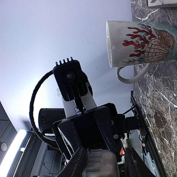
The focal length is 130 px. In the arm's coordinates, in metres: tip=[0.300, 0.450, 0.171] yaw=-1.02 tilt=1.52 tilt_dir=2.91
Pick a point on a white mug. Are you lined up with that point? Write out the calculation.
White mug: pixel (144, 44)
Going straight down, the gripper lands at: (105, 152)
Error right in the image ≈ -0.147 m, ignoring height (the point only appears right of the landing spot because of the viewpoint)
Error up in the image ≈ -0.054 m, ignoring height (the point only appears above the landing spot because of the viewpoint)
Image right, in the arm's axes = (cos(yaw), sin(yaw)) = (cos(-1.02), sin(-1.02)) = (0.523, -0.852)
Image up, in the arm's axes = (-sin(yaw), cos(yaw)) = (0.852, 0.523)
Move = error right · image right + error up · image up = -0.147 · (0.523, -0.852) + (-0.054) · (0.852, 0.523) = (-0.123, 0.097) m
Target = tip + move = (0.300, 0.450) + (-0.123, 0.097) = (0.177, 0.547) m
Distance to move = √((-0.123)² + 0.097²) = 0.157 m
Lined up (within 0.02 m)? 0.157 ≥ 0.02, so no
